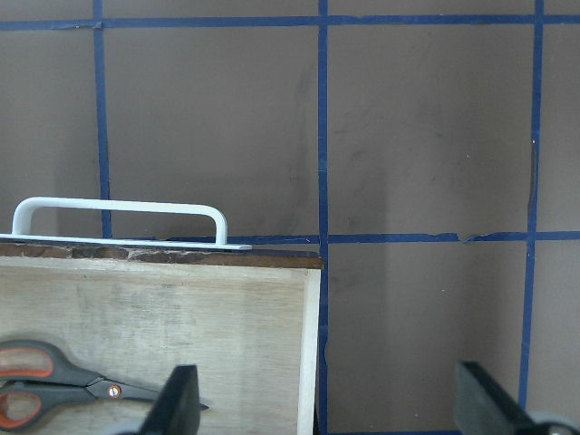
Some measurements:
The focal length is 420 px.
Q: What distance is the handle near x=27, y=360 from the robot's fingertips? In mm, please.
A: 301
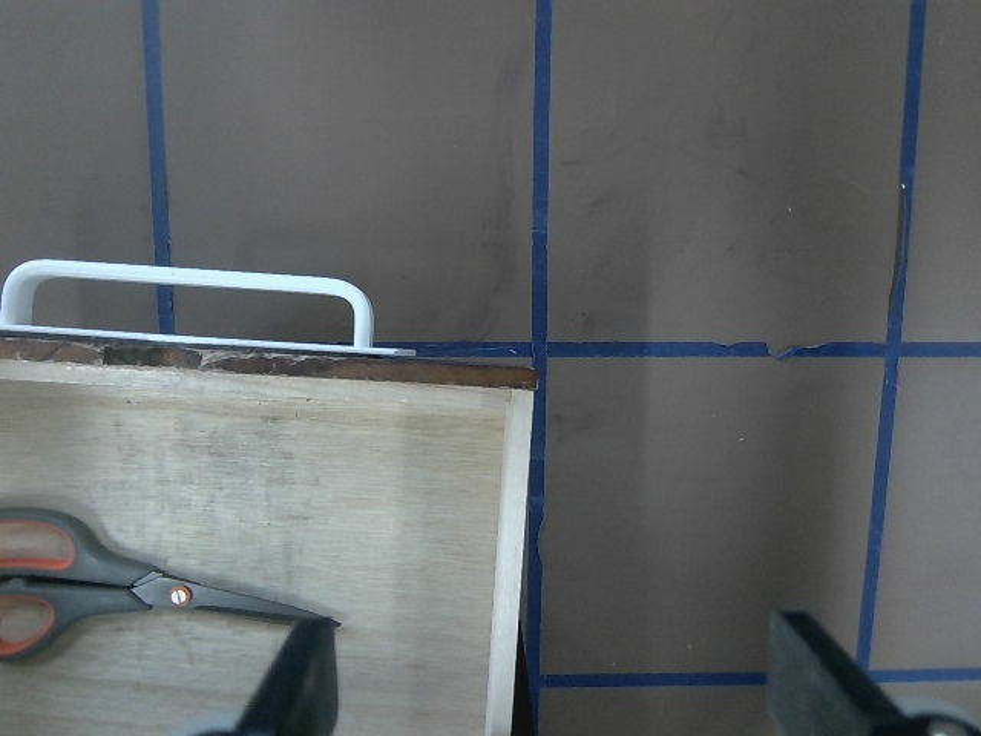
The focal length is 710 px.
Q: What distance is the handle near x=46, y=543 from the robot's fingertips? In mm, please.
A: 293
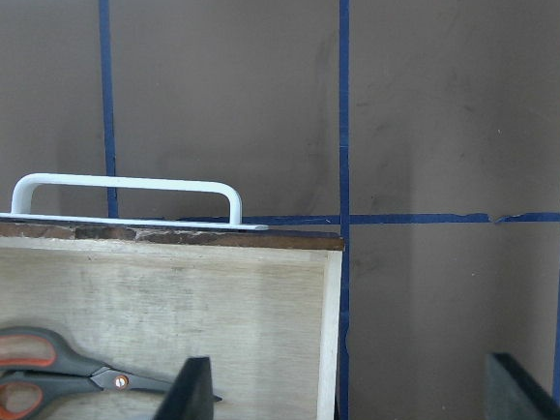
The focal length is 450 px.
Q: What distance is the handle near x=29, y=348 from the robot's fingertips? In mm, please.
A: 299
